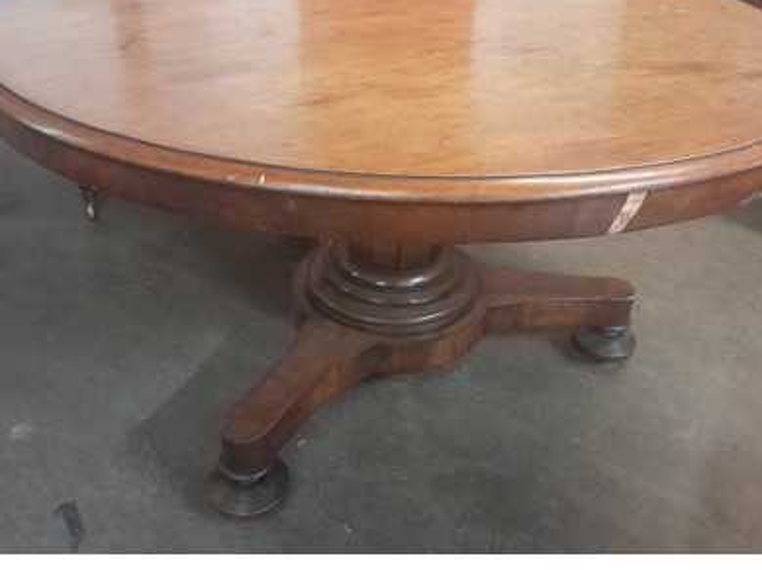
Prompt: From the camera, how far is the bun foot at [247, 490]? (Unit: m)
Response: 1.84m

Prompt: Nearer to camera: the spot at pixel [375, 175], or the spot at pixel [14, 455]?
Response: The spot at pixel [375, 175]

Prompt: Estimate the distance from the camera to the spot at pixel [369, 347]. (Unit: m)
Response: 1.98m

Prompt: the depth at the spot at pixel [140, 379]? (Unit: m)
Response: 2.08m

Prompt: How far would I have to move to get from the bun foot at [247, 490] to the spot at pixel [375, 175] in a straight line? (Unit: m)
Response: 0.70m

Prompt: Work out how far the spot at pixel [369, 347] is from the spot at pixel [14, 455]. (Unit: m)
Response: 0.61m

